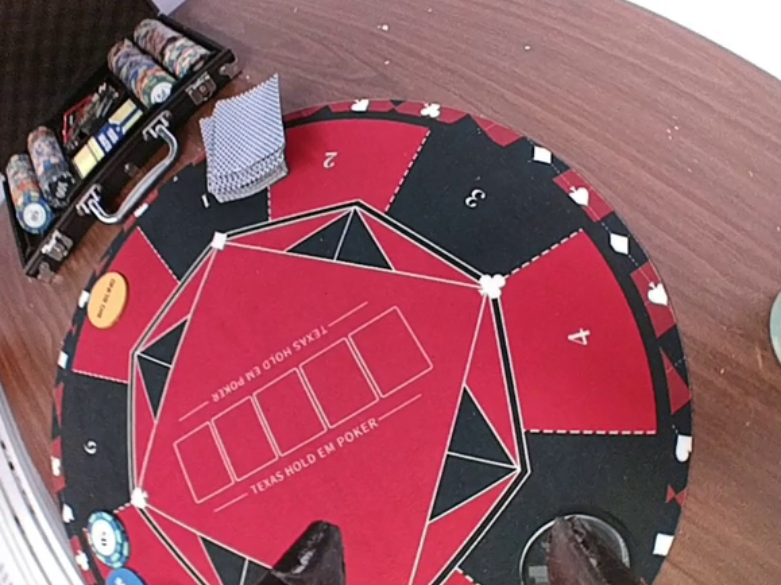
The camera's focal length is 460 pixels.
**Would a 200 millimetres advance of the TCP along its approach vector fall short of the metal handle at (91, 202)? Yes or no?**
Yes

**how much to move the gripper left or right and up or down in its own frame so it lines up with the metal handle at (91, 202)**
Left by 322 millimetres; up by 34 millimetres

